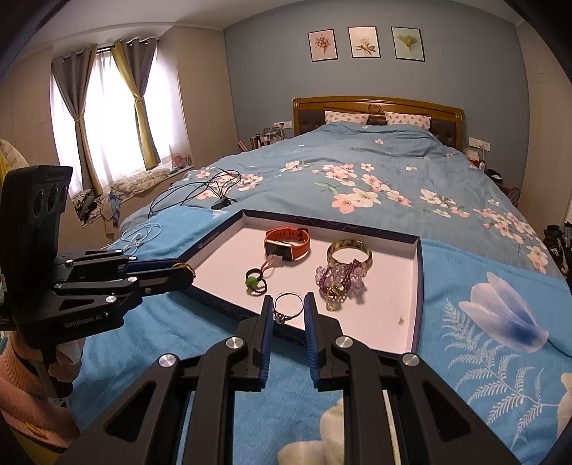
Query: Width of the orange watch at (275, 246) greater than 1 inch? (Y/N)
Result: Y
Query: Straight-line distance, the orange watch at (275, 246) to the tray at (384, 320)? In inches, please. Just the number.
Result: 6.6
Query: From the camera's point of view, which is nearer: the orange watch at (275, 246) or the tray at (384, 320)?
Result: tray
